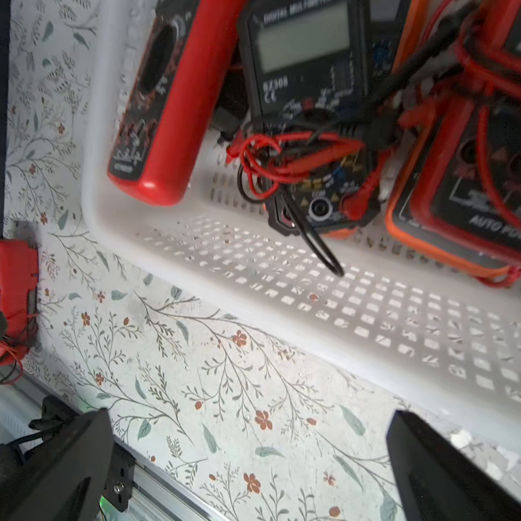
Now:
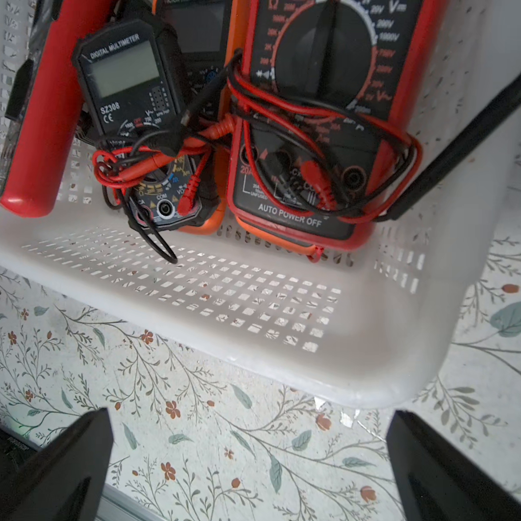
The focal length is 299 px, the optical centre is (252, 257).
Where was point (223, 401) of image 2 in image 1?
[328, 422]
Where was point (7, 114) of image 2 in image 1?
[140, 85]
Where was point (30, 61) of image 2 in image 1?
[168, 26]
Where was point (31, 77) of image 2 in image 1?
[174, 44]
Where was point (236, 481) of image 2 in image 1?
[336, 510]
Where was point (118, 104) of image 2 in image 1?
[286, 81]
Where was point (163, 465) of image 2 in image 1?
[246, 476]
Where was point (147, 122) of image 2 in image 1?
[320, 104]
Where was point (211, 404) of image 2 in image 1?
[312, 422]
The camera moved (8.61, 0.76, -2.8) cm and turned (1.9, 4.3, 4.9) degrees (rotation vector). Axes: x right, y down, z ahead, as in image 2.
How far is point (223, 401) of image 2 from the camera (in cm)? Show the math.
Same point in image 1: (328, 422)
Lens distortion: small, but non-square pixels can throw off triangulation
Depth ≈ 28.8 cm
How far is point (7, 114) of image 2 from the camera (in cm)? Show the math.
Same point in image 1: (140, 85)
Lens distortion: small, but non-square pixels can throw off triangulation
Depth ≈ 22.5 cm
